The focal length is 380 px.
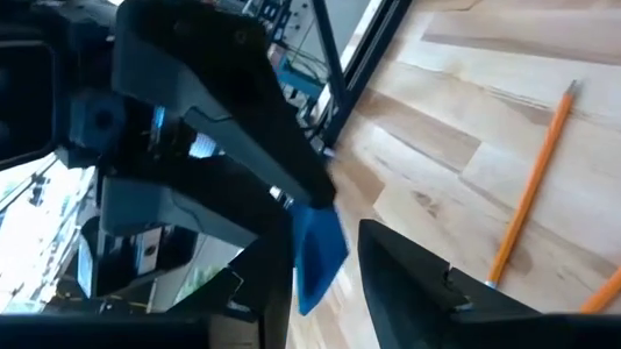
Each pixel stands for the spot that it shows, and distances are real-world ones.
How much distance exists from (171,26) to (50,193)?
4.93m

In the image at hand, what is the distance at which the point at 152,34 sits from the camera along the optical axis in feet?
0.39

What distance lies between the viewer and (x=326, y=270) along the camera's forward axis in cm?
11.4

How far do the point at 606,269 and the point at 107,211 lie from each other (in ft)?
0.94

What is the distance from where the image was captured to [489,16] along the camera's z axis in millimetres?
426

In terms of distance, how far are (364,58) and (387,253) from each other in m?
0.60

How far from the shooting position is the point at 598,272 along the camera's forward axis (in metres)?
0.24

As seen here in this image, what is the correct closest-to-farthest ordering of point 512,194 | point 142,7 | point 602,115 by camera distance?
point 142,7
point 602,115
point 512,194

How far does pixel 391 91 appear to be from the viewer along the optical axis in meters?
0.56

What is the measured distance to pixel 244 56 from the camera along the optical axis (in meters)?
0.13

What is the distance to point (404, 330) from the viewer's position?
7.6 cm

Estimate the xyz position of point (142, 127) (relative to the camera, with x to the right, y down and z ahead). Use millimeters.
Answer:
(-69, -19, 151)

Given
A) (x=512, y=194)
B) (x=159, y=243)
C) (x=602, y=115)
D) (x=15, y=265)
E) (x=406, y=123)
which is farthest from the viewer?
(x=15, y=265)

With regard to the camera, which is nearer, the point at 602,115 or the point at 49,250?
the point at 602,115

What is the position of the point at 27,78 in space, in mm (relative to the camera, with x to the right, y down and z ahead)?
(-101, -34, 129)

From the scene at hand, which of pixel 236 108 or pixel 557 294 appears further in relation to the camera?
pixel 557 294

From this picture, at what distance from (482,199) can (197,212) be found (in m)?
0.28

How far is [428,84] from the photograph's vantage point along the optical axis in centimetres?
48.4

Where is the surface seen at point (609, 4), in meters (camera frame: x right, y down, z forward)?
(0.236, -0.135, 0.302)

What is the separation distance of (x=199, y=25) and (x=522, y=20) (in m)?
0.37

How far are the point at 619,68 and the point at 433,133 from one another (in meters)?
0.18

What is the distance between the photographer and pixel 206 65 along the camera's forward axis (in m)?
0.12

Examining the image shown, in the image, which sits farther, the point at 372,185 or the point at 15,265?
the point at 15,265
